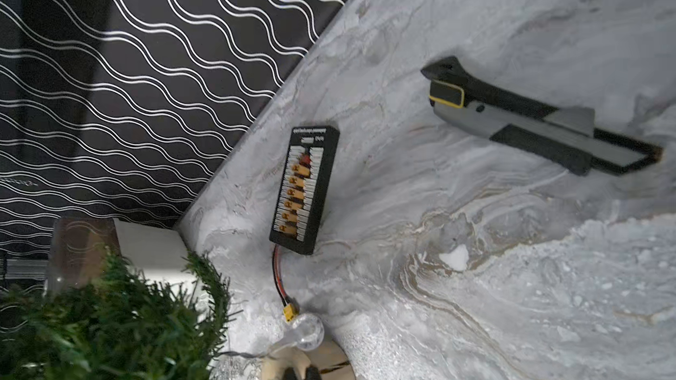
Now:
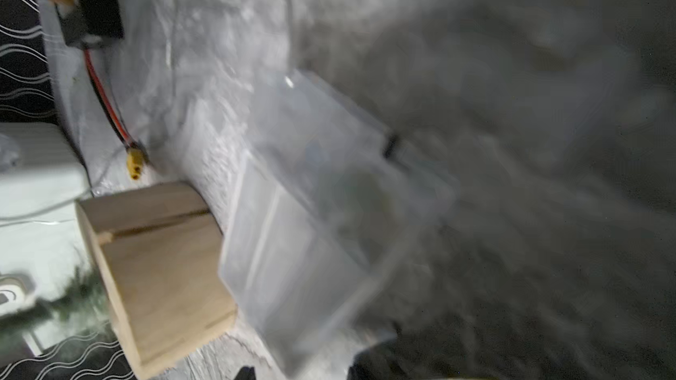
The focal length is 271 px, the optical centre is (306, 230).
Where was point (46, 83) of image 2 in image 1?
[181, 203]
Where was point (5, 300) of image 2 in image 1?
hidden
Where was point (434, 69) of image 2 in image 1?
[476, 366]
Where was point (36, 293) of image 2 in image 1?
hidden
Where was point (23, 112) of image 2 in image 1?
[153, 215]
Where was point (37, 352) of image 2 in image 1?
out of view
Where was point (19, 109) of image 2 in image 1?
[153, 213]
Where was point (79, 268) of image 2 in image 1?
hidden
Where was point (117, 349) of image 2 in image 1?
out of view
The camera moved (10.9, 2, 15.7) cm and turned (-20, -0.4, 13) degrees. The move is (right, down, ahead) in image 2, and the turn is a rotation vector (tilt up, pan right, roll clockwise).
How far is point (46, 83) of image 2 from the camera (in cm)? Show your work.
Match in image 1: (181, 203)
Lens distortion: small, but non-square pixels can throw off triangulation
Depth by eye ≈ 46.5 cm
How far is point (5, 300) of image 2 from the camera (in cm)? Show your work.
Match in image 1: hidden, so can't triangulate
Depth by eye ≈ 39.8 cm
